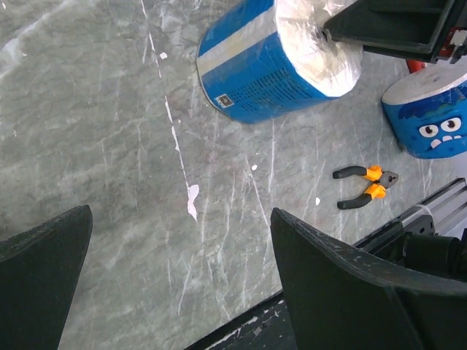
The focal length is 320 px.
**Question:** How far ahead, along the approach direction, is the blue monster-print roll at (437, 103) from the gripper fingers? Give it in centimetres.
**Answer:** approximately 25 centimeters

**Question:** Left or right: where is the blue monster-print roll at (437, 103) relative to the jaws?
**Answer:** right

